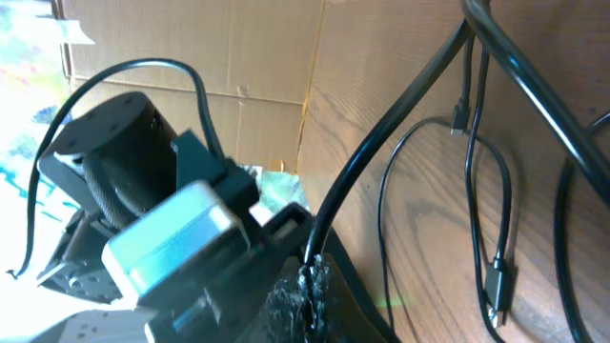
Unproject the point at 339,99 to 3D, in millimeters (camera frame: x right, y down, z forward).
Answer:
(70, -131, 576)

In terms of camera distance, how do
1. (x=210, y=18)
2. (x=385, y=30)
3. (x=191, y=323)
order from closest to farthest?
(x=191, y=323)
(x=385, y=30)
(x=210, y=18)

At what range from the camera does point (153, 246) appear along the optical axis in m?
0.10

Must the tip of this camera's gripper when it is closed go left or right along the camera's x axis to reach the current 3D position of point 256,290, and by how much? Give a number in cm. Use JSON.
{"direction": "left", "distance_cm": 2.1}

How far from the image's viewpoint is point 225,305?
0.477 ft

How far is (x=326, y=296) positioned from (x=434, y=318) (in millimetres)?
251

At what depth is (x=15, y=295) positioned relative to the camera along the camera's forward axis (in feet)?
0.76

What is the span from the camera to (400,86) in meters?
0.35

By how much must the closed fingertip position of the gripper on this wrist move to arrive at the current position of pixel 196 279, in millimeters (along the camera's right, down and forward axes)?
(-42, 9, 30)

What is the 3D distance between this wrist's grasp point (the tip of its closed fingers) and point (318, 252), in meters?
0.01

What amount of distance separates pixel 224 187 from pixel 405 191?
252 mm

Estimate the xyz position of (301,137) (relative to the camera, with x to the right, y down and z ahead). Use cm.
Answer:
(-0.2, -9.4, 89.3)

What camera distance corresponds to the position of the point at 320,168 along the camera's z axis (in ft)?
2.20

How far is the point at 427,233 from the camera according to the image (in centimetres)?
28.6

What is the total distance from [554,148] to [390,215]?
7.79 inches

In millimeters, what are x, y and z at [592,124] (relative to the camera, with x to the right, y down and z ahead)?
(148, -23, 157)

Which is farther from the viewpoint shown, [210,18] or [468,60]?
[210,18]

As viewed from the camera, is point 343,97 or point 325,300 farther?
point 343,97

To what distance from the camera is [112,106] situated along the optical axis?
0.18m

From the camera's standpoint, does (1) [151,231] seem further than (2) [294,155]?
No

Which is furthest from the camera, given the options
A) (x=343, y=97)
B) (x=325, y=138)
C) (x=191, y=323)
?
(x=325, y=138)

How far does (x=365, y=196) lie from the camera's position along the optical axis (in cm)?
42.7

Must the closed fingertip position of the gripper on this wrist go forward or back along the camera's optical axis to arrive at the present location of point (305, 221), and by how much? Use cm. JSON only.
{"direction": "forward", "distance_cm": 7.6}

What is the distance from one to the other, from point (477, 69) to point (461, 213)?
0.11 meters

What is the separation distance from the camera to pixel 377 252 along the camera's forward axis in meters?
0.38

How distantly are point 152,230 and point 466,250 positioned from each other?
0.739 feet

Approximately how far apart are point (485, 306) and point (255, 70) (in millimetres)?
732
